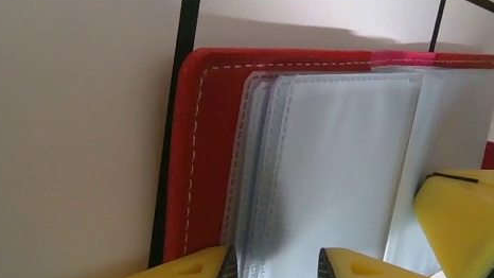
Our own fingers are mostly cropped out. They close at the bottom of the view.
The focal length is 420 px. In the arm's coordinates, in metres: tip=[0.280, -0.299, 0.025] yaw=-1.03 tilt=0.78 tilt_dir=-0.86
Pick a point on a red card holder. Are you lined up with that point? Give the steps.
Red card holder: at (213, 74)
Spot straight below the gripper: (264, 257)
Gap right in the image ~ -0.010 m
Gap up in the image ~ 0.044 m
Image right, in the arm's axes = (cos(yaw), sin(yaw)) = (cos(-1.03), sin(-1.03)) = (0.515, -0.857)
Image up, in the arm's axes = (-sin(yaw), cos(yaw)) = (0.857, 0.515)
Move = gap right * image right + gap up * image up = -0.010 * (0.515, -0.857) + 0.044 * (0.857, 0.515) = (0.033, 0.031) m
Goal = tip + move = (0.280, -0.299) + (0.033, 0.031) = (0.313, -0.268) m
Distance to move = sqrt(0.033**2 + 0.031**2) = 0.045 m
Lined up (within 0.02 m)? 0.045 >= 0.02, so no
